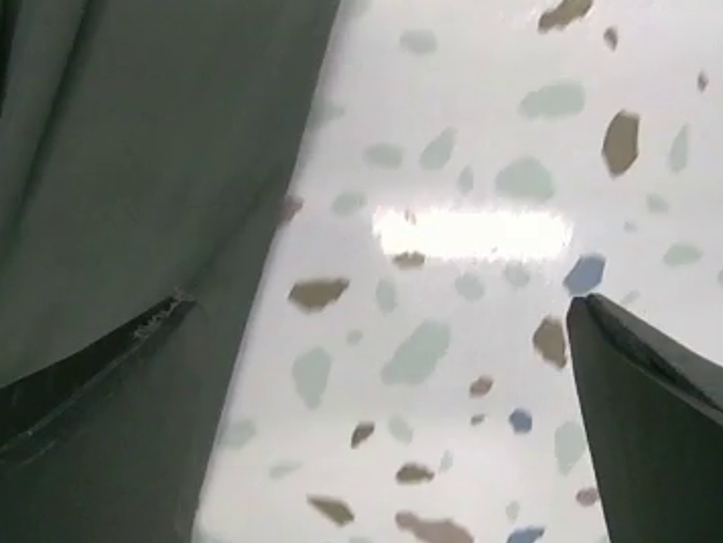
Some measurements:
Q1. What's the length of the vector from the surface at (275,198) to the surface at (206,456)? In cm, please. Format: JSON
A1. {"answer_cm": 9.2}

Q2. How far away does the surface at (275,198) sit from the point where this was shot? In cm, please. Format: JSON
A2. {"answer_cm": 24.5}

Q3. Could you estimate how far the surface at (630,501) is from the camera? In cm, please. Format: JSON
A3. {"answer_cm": 11.7}

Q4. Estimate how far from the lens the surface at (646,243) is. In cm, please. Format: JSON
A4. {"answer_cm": 26.5}

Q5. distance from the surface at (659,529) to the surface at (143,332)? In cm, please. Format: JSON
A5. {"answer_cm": 7.8}

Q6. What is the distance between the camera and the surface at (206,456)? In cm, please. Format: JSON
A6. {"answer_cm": 27.3}

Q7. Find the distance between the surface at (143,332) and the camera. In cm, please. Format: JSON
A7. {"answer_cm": 12.4}

